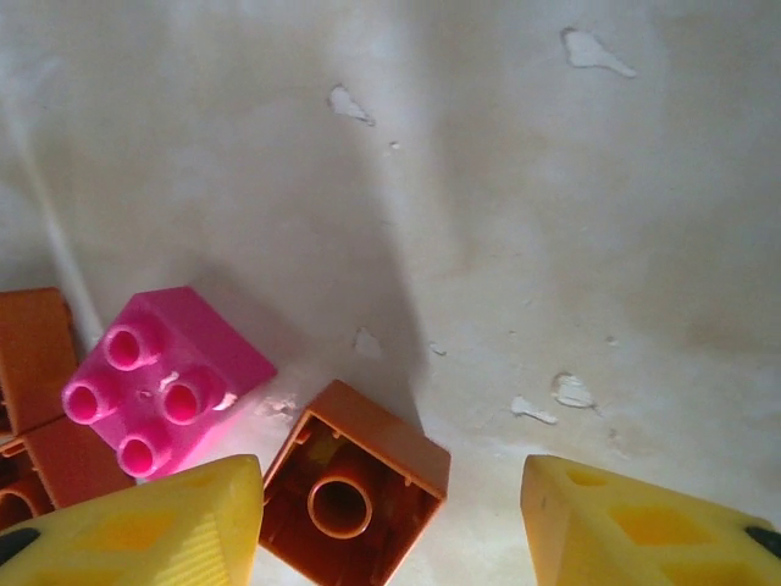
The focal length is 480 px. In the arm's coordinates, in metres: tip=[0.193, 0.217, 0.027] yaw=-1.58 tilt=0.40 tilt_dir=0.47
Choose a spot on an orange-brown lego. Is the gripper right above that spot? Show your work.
Orange-brown lego: pixel (37, 342)
Where the gripper would land: (398, 469)
Offset right in the image: about -0.085 m
Offset up in the image: about 0.023 m
Image right, in the arm's axes = (cos(yaw), sin(yaw)) = (cos(-1.58), sin(-1.58)) = (-0.009, -1.000)
Image up, in the arm's axes = (-sin(yaw), cos(yaw)) = (1.000, -0.009)
Move = offset right * image right + offset up * image up = -0.085 * (-0.009, -1.000) + 0.023 * (1.000, -0.009) = (0.024, 0.085) m
Target = tip + move = (0.193, 0.217) + (0.024, 0.085) = (0.217, 0.302) m
Length of the move = sqrt(0.024^2 + 0.085^2) = 0.088 m
Lined up (within 0.02 m)? 0.088 >= 0.02, so no
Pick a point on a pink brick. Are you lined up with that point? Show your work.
Pink brick: pixel (169, 363)
Where the gripper would land: (398, 469)
Offset right in the image: about -0.046 m
Offset up in the image: about 0.021 m
Image right, in the arm's axes = (cos(yaw), sin(yaw)) = (cos(-1.58), sin(-1.58)) = (-0.009, -1.000)
Image up, in the arm's axes = (-sin(yaw), cos(yaw)) = (1.000, -0.009)
Move = offset right * image right + offset up * image up = -0.046 * (-0.009, -1.000) + 0.021 * (1.000, -0.009) = (0.021, 0.046) m
Target = tip + move = (0.193, 0.217) + (0.021, 0.046) = (0.214, 0.263) m
Length of the move = sqrt(0.021^2 + 0.046^2) = 0.051 m
Lined up (within 0.02 m)? 0.051 >= 0.02, so no
